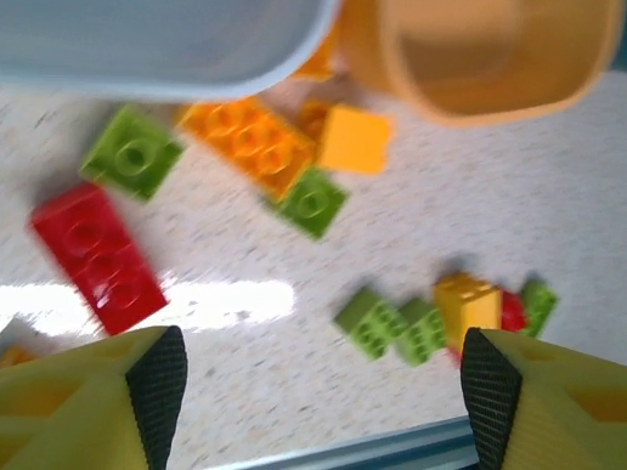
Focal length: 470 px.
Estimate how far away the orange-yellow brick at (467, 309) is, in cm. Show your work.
Physical span ~ 4.0 cm
Opposite edges: (443, 318), (499, 299)
Span in pixels = sqrt((499 - 443)**2 + (318 - 299)**2) = 59 px
Depth = focal length * physical span / span in pixels = 470 * 4.0 / 59 = 31.9 cm
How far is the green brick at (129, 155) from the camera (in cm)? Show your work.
Physical span ~ 3.1 cm
Opposite edges: (99, 136), (164, 179)
Span in pixels = sqrt((164 - 99)**2 + (179 - 136)**2) = 78 px
Depth = focal length * physical span / span in pixels = 470 * 3.1 / 78 = 18.7 cm
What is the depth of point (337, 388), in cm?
31.0
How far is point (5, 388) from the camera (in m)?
0.065
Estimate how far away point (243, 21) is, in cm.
22.3
